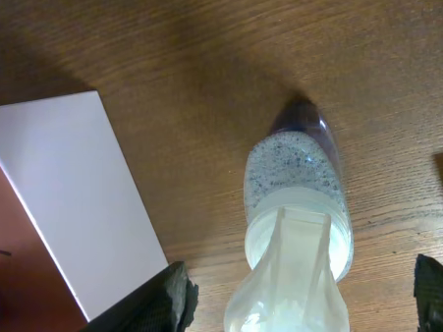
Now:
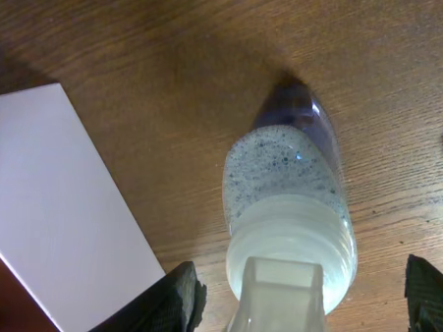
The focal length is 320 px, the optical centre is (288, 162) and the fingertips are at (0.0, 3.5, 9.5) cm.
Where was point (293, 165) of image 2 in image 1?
[304, 164]
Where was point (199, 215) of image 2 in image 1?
[209, 217]
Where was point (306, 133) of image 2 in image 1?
[316, 139]
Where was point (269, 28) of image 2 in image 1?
[285, 54]
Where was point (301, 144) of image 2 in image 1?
[311, 147]
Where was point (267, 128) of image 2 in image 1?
[284, 133]
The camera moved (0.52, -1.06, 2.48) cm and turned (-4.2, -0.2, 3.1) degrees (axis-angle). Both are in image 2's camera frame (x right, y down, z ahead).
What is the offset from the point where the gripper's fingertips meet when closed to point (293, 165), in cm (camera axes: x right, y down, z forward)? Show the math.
Match in image 1: (304, 164)
Lens distortion: small
Corrected for the turn = (304, 164) rotated by (4.2, 0.2, -3.1) degrees = (305, 140)
Shift in y = 140 - 165 = -25 px
Pixels from centre = 140 - 162 = -22 px
Depth = (focal length × move down - pixels from centre × move ahead) / shift = (320 × (-1.06) - (-22) × 2.48) / (-25) = (-339.2 - (-54.56)) / (-25) = -284.64 / (-25) = 11.4 cm
Right of the camera = (x - centre x) × depth / focal length = (293 - 288) × 11.4 / 320 = 0.2 cm
Down from the camera = (y - centre y) × depth / focal length = (165 - 162) × 11.4 / 320 = 0.1 cm
Offset = (right, down, depth) - fingertips = (0.2, 0.1, 11.4) - (0.0, 3.5, 9.5) = (0.2, -3.4, 1.9) cm
Would closing now pinch that exact spot? no
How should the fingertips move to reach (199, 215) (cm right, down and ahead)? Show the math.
Match in image 1: (209, 217)
Lens distortion: small
Corrected for the turn = (209, 217) rotated by (4.2, 0.2, -3.1) degrees = (213, 197)
Shift in y = 197 - 215 = -18 px
Pixels from centre = 197 - 162 = 35 px
Depth = (focal length × move down - pixels from centre × move ahead) / shift = (320 × (-1.06) - 35 × 2.48) / (-18) = (-339.2 - 86.8) / (-18) = -426 / (-18) = 23.7 cm
Right of the camera = (x - centre x) × depth / focal length = (199 - 288) × 23.7 / 320 = -6.6 cm
Down from the camera = (y - centre y) × depth / focal length = (215 - 162) × 23.7 / 320 = 3.9 cm
Offset = (right, down, depth) - fingertips = (-6.6, 3.9, 23.7) - (0.0, 3.5, 9.5) = (-6.6, 0.4, 14.2) cm
Would closing now pinch that exact spot? no
